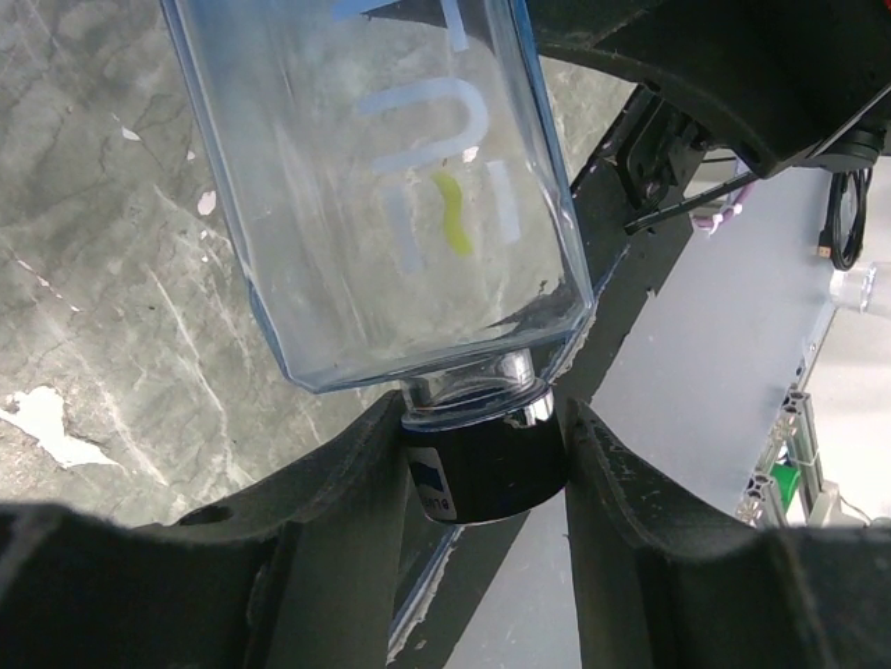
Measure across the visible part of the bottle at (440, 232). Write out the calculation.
Real span ≈ 6.0 cm
Edges: (247, 280), (570, 201)
Span in pixels = sqrt((570 - 247)^2 + (280 - 201)^2) = 333 px
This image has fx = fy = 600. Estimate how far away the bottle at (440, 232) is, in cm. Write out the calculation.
Distance = focal length * real span / span in pixels = 600 * 6.0 / 333 = 10.8 cm
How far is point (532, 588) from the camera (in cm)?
39.2
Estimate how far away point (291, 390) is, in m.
0.236
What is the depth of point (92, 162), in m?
0.172
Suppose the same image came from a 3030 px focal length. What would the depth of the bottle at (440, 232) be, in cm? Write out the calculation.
Distance = focal length * real span / span in pixels = 3030 * 6.0 / 333 = 54.6 cm
